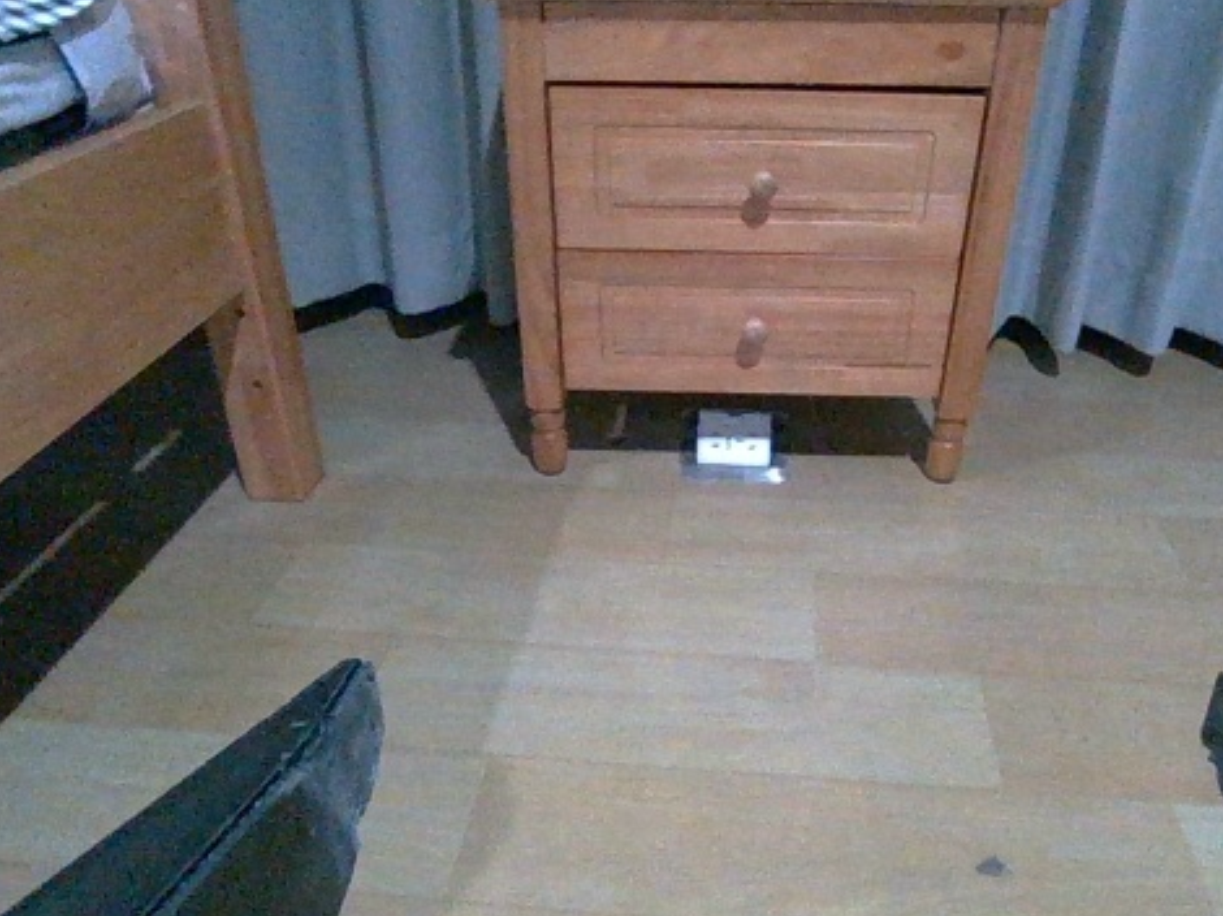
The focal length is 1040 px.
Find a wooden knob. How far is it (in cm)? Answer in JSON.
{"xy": [753, 342], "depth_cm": 99.5}
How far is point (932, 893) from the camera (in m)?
0.676
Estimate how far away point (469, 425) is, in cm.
122.0
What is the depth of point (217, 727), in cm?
80.0
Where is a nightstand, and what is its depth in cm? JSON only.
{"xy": [768, 141], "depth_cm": 89.9}
